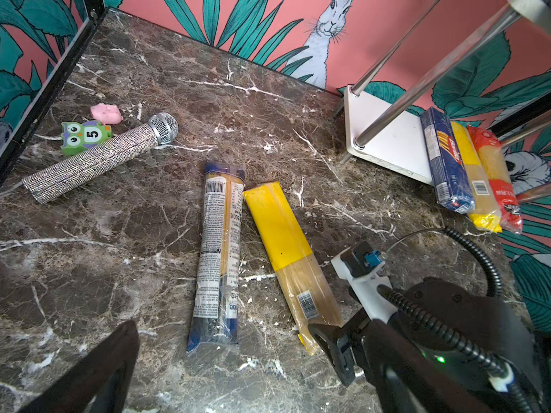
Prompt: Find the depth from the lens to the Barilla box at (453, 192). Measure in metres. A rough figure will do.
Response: 0.50 metres

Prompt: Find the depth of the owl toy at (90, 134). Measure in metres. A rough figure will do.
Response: 0.38 metres

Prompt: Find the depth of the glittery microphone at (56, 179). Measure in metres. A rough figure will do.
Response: 0.32 metres

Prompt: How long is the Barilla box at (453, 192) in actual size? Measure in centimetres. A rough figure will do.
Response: 27 centimetres

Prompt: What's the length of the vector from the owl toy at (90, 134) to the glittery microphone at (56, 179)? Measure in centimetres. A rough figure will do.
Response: 10 centimetres

